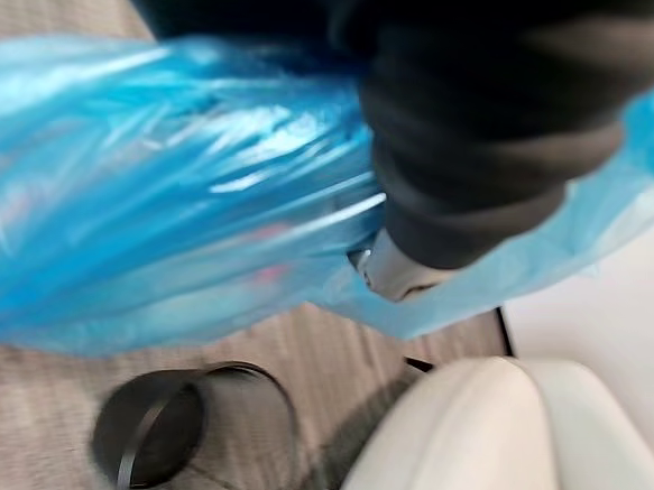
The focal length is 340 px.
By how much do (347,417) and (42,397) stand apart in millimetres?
648

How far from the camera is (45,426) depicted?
1.502 ft

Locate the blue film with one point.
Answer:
[166, 236]

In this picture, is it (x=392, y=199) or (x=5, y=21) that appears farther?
(x=5, y=21)

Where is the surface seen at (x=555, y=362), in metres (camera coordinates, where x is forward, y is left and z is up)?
(0.845, -0.585, -0.301)

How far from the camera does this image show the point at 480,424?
61.8 cm

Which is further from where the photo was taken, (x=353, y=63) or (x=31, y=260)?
(x=31, y=260)

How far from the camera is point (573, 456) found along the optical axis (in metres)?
0.77

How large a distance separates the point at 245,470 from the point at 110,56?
76.3cm

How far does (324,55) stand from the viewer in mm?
88

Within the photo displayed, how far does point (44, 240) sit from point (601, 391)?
1055mm

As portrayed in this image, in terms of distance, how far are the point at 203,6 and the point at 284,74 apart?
0.085 ft

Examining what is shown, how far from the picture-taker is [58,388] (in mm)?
477

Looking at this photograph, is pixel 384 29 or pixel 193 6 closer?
pixel 384 29

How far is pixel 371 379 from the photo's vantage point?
959 millimetres

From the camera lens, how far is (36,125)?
11.2cm

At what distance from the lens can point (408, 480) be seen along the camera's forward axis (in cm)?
53.7

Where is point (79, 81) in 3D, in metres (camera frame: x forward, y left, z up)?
(0.106, 0.076, 0.050)
